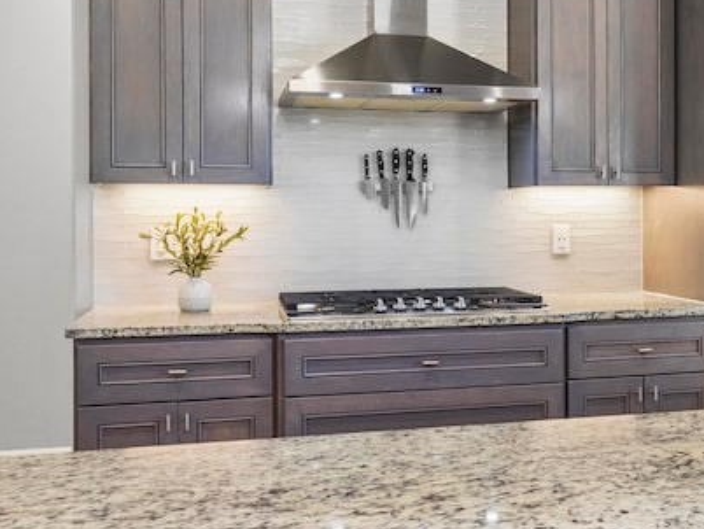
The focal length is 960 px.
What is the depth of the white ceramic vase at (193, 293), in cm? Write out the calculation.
Edges: (195, 277), (195, 313)
Physical size across the view ≈ 12.8 cm
Size in the image = 313 - 277 = 36 px
Distance from the camera = focal length × physical size / size in the image = 960 × 12.8 / 36 = 341.3 cm
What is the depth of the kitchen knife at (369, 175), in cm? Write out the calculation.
Edges: (370, 153), (370, 198)
Physical size across the view ≈ 18.0 cm
Size in the image = 198 - 153 = 45 px
Distance from the camera = focal length × physical size / size in the image = 960 × 18.0 / 45 = 384.0 cm
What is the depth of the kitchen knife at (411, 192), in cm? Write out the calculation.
Edges: (409, 147), (411, 227)
Physical size across the view ≈ 32.1 cm
Size in the image = √((411 - 409)² + (227 - 147)²) = 80 px
Distance from the camera = focal length × physical size / size in the image = 960 × 32.1 / 80 = 385.2 cm
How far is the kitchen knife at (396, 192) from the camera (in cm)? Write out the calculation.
Edges: (395, 146), (396, 227)
Physical size across the view ≈ 32.3 cm
Size in the image = √((396 - 395)² + (227 - 146)²) = 81 px
Distance from the camera = focal length × physical size / size in the image = 960 × 32.3 / 81 = 382.8 cm
